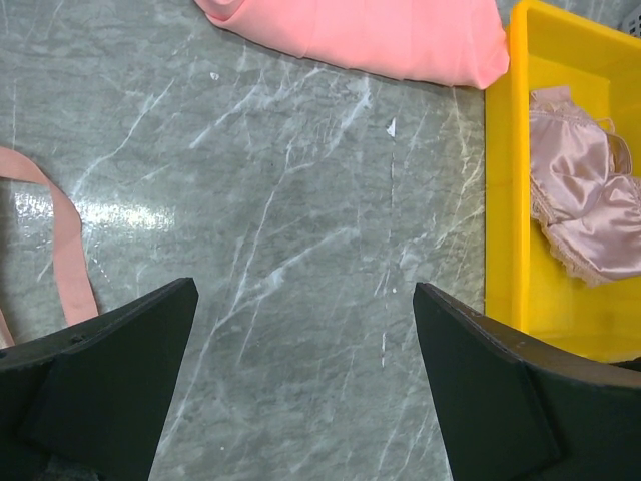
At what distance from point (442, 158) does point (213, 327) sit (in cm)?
28.7

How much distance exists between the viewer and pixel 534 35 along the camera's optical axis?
433mm

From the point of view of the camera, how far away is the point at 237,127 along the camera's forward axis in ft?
1.111

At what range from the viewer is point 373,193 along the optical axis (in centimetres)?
38.5

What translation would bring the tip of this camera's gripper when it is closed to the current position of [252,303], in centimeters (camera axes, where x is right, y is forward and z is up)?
(-5.1, 18.8, -3.4)

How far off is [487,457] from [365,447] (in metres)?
0.320

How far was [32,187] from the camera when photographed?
28.1 cm

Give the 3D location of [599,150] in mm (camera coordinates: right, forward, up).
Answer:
(330, 456, 108)

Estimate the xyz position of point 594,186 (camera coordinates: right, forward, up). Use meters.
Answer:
(0.316, 0.445, 0.065)

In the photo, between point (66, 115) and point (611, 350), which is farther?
point (611, 350)

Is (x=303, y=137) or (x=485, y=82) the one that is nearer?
(x=303, y=137)

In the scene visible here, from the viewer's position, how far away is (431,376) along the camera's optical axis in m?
0.130

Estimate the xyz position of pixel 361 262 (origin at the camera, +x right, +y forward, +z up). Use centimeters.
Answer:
(4.0, 37.7, -1.8)

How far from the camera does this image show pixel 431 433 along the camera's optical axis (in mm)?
398

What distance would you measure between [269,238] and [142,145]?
127 mm

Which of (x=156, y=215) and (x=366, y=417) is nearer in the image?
(x=156, y=215)

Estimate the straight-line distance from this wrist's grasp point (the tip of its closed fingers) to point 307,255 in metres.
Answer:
0.208

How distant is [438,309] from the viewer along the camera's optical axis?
122 mm

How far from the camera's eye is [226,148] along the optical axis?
0.335 meters

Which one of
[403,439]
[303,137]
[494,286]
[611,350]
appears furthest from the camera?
[611,350]

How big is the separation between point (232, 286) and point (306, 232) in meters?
0.081

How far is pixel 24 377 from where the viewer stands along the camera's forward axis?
6.5 cm

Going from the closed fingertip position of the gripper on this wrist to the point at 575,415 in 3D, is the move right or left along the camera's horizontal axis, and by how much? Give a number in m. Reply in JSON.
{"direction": "right", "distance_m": 0.043}

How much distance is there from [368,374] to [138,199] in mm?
256

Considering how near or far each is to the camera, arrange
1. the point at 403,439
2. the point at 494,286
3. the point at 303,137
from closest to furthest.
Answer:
the point at 303,137 → the point at 403,439 → the point at 494,286

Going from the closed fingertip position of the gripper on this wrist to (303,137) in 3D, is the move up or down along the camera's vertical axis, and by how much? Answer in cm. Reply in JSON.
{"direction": "up", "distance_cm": 11.5}

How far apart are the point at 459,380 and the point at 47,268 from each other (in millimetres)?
296
